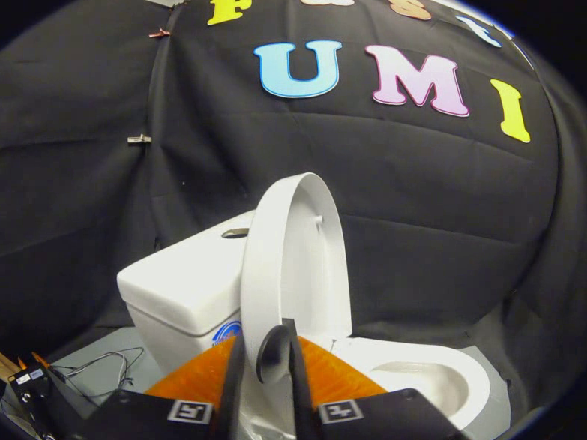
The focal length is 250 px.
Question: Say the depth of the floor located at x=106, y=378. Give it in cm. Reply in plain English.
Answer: The floor located at x=106, y=378 has a depth from the camera of 54.1 centimeters.

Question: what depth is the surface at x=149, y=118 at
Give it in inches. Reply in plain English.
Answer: The depth of the surface at x=149, y=118 is 33.0 inches.

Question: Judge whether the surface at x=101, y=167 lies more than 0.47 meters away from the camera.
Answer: yes

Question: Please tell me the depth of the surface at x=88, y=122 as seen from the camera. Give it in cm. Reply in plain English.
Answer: Measured from the camera, the surface at x=88, y=122 is 59.8 centimeters away.

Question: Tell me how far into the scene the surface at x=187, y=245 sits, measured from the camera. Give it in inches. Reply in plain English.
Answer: Looking through the camera, the surface at x=187, y=245 is about 13.0 inches away.

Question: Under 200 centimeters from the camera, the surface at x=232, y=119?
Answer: yes

